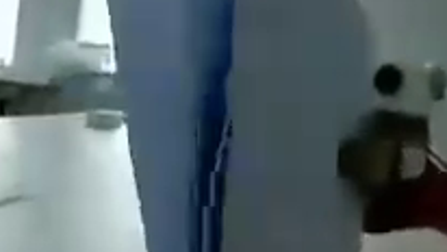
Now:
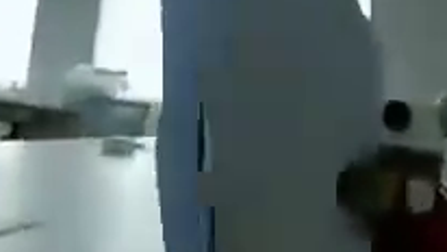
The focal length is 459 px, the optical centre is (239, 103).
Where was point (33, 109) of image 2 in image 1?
[20, 86]
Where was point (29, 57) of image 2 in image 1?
[14, 34]
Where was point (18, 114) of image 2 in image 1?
[5, 91]
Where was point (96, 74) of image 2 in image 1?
[80, 49]
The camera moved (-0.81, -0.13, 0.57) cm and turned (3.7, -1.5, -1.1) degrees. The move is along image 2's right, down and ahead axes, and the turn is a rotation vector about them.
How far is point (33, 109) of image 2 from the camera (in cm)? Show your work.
Match in image 1: (20, 86)
Lens distortion: too large to triangulate
Depth by eye ≈ 272.5 cm
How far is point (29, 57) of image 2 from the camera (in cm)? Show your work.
Match in image 1: (14, 34)
Lens distortion: too large to triangulate
Depth by eye ≈ 314.5 cm
